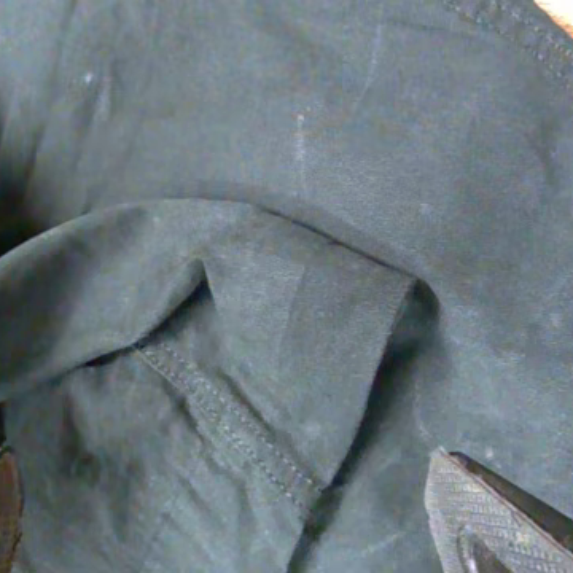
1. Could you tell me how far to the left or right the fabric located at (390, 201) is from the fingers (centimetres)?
right: 5.1 cm
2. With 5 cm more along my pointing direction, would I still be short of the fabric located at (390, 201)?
yes
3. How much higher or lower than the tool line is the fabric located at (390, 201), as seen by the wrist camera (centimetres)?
up: 2.6 cm
